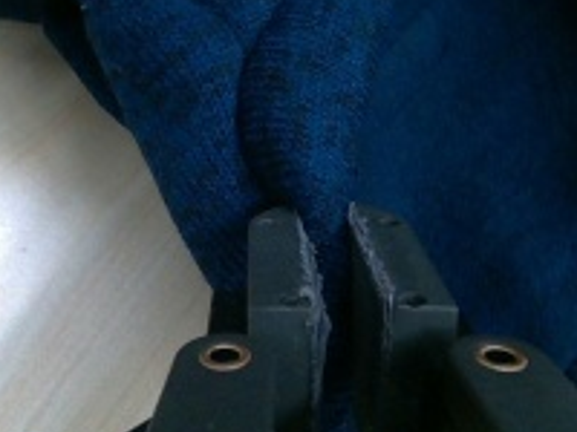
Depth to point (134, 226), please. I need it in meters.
0.18
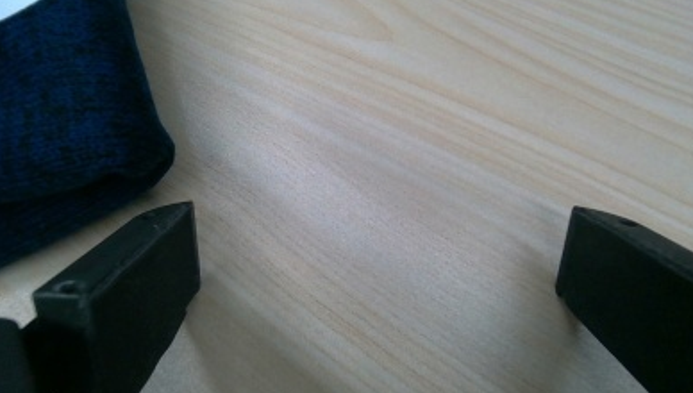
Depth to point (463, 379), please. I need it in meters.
0.09
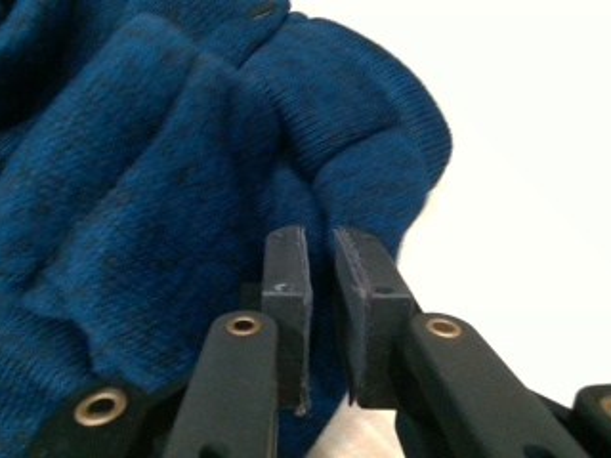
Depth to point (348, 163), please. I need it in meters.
0.11
